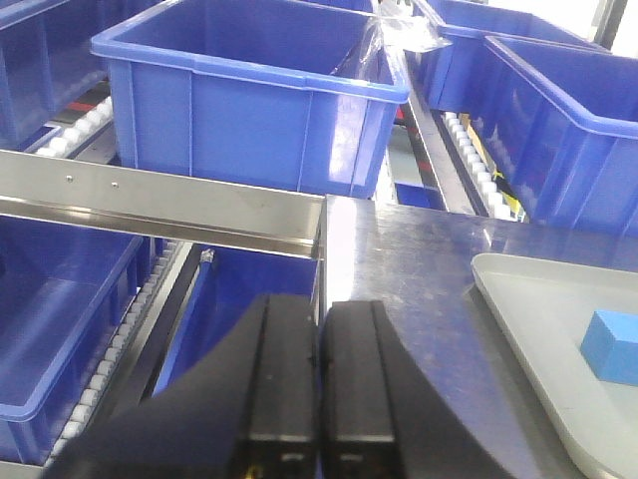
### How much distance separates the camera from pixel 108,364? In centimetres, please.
104.5 cm

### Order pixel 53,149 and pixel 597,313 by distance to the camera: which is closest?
pixel 597,313

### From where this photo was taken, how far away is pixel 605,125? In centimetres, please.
52.7 cm

